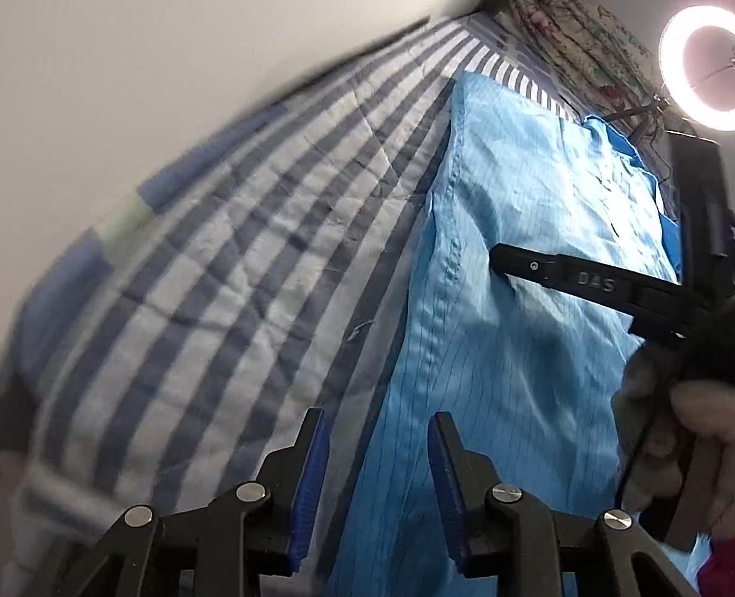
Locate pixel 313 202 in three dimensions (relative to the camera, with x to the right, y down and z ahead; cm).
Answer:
(-2.8, -4.9, 18.9)

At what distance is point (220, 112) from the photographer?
0.642 ft

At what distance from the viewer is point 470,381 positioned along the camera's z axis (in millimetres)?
169

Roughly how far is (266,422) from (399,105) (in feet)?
0.831

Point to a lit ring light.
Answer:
[716,68]

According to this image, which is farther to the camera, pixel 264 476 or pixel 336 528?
pixel 336 528

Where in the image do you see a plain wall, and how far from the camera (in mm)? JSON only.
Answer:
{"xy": [129, 62], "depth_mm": 102}

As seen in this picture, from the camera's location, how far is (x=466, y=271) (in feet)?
0.657

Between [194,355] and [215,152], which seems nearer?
[194,355]

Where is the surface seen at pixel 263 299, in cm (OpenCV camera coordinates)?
(-4.3, 0.0, 15.4)

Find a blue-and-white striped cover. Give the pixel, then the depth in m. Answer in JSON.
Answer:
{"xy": [228, 258], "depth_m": 0.155}

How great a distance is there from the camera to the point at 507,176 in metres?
0.291

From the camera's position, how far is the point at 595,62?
91.2cm

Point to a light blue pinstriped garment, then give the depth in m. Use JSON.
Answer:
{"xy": [504, 330], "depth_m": 0.194}

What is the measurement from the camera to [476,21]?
80.1 centimetres

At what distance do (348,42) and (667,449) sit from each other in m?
0.402

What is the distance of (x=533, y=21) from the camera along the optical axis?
0.888 m

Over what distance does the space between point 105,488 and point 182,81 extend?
0.583 ft

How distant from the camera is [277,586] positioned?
0.349 feet

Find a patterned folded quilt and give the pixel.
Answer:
(577, 30)

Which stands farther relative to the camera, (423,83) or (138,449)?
(423,83)

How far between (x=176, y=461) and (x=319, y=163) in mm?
167
